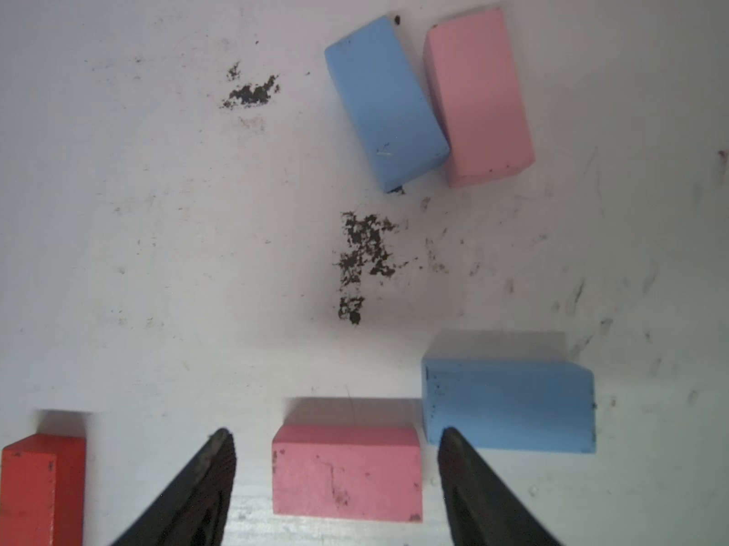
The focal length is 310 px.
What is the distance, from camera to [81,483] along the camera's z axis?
0.140 meters

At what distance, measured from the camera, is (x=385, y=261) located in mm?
139

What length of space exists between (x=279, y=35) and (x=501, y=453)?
20.3cm

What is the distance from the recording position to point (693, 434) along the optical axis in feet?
0.441

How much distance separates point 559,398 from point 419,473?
59 millimetres

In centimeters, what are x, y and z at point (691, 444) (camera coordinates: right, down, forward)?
(12.8, 6.3, 13.4)

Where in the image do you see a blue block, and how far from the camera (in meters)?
(509,406), 0.123 meters

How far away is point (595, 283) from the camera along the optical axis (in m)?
0.136

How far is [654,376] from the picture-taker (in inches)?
5.32

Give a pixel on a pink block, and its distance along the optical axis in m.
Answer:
[347,472], 0.125 m

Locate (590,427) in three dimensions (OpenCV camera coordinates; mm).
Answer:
(82, 53, 121)

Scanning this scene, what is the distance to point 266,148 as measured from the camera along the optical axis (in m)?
0.142

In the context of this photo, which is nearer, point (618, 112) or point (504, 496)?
point (504, 496)

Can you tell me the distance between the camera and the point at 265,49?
143 mm

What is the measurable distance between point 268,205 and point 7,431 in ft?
0.578

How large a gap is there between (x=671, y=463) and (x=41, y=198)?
12.19 inches

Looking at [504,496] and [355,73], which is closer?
[504,496]

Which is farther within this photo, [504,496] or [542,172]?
[542,172]

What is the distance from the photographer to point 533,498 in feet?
0.447
